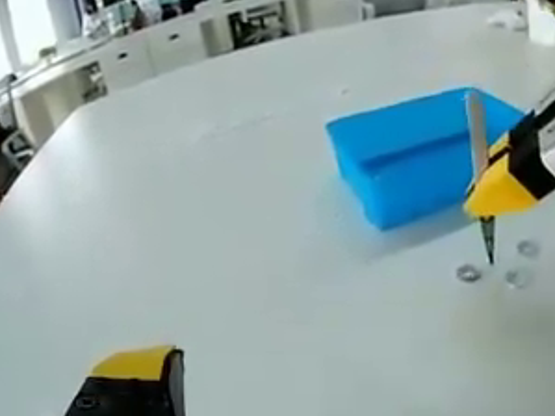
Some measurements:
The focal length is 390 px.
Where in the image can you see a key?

I'd need a view that shows the key, and this one doesn't.

how far away is the spot at pixel (199, 324) from the camera in this shot
(Unit: millimeters) Answer in a sentence.

From the lens, the spot at pixel (199, 324) is about 287 mm away.

At which pixel can you see any washers, and how far away, in millimeters?

(472, 275), 243 mm

